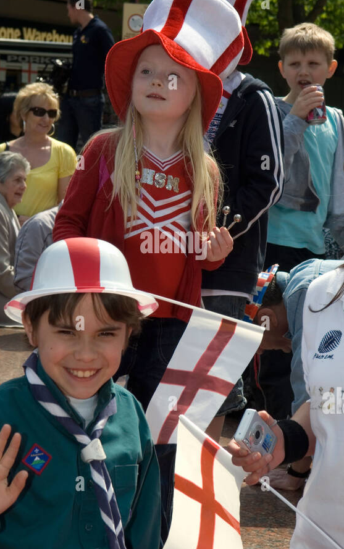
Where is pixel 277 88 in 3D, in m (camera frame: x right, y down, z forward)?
(2.91, -5.13, 28.22)

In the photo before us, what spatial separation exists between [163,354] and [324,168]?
7.77 feet

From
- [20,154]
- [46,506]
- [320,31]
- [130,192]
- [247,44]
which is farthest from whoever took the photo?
[20,154]

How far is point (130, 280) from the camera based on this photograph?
2.70 meters

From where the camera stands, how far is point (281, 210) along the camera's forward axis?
5.78m

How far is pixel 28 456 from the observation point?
245cm

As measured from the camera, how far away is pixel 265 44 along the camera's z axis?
23.1 m

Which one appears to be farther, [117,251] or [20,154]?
[20,154]

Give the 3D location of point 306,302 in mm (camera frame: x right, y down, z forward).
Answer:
(381, 79, 2916)

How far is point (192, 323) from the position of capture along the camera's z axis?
3.22 metres

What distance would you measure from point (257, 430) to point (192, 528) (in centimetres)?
39

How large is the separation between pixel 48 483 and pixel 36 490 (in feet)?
0.11

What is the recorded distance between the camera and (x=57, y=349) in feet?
8.37

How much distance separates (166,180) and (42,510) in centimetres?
166

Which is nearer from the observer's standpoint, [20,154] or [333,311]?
[333,311]

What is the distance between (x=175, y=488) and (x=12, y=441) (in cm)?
73

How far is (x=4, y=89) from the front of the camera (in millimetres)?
15943

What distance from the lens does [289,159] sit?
5588 millimetres

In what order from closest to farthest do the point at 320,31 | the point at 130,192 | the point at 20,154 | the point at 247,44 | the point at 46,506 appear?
the point at 46,506 < the point at 130,192 < the point at 247,44 < the point at 320,31 < the point at 20,154

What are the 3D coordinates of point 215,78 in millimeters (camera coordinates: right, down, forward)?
(162, -733, 3838)

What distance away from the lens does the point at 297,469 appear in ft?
14.5

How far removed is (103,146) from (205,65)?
1.64 ft
